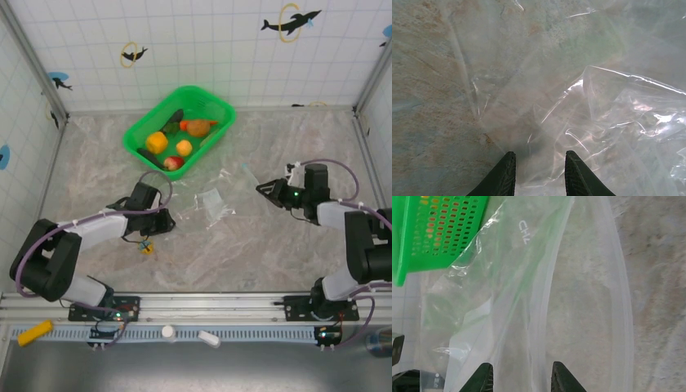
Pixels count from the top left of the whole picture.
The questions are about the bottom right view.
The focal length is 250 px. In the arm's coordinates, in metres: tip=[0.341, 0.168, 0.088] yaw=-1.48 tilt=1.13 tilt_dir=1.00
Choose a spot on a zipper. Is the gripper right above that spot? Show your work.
Zipper: at (622, 302)
Where the gripper would land: (647, 357)
Error right in the image ≈ -0.013 m
Error up in the image ≈ 0.029 m
Image right, in the arm's axes = (cos(yaw), sin(yaw)) = (cos(-1.48), sin(-1.48)) = (0.091, -0.996)
Image up, in the arm's axes = (-sin(yaw), cos(yaw)) = (0.996, 0.091)
Move = error right · image right + error up · image up = -0.013 · (0.091, -0.996) + 0.029 · (0.996, 0.091) = (0.028, 0.016) m
Goal = tip + move = (0.341, 0.168) + (0.028, 0.016) = (0.369, 0.184) m
Distance to move = √(0.028² + 0.016²) = 0.032 m
Lined up (within 0.02 m)? 0.032 ≥ 0.02, so no
